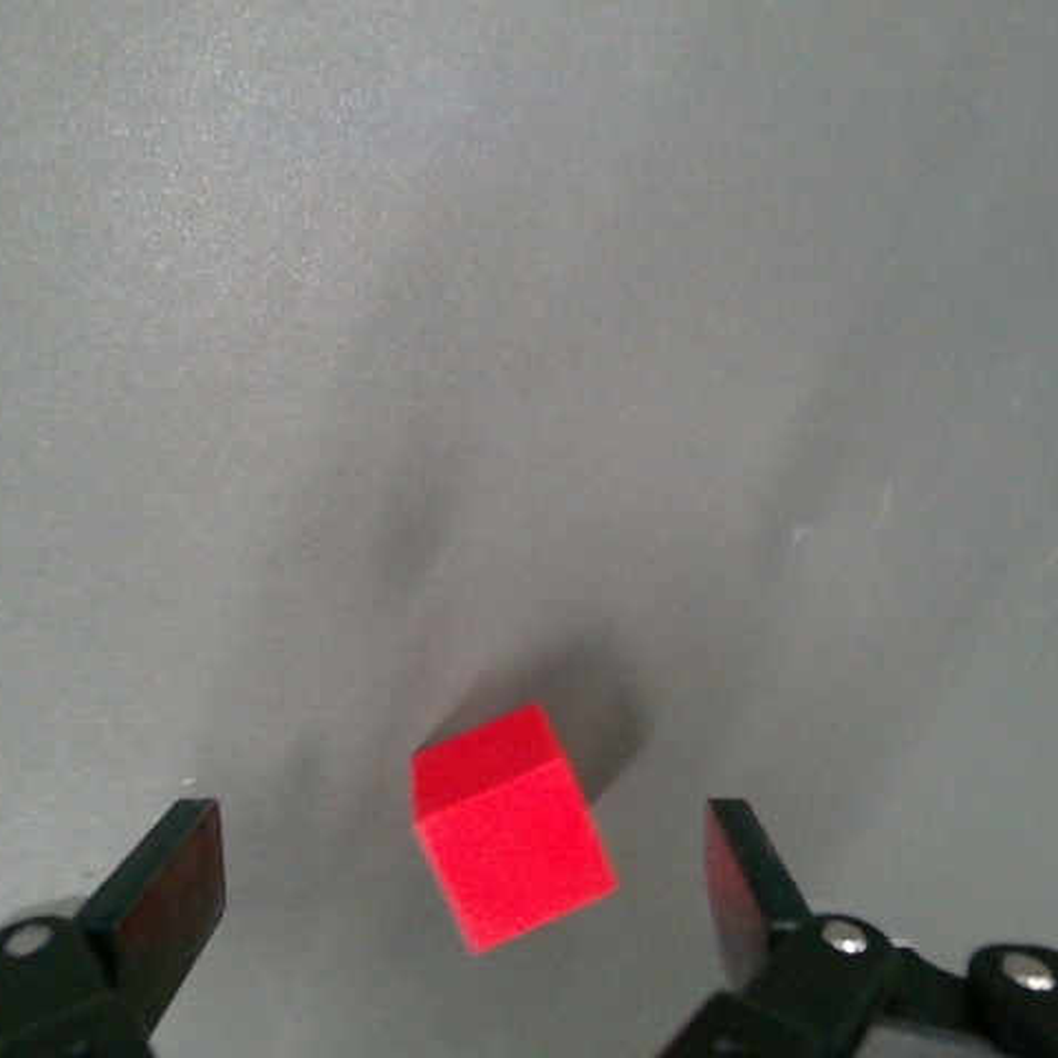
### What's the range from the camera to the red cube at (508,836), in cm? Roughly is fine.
Looks like 17 cm.

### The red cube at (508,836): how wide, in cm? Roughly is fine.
It measures about 3 cm.

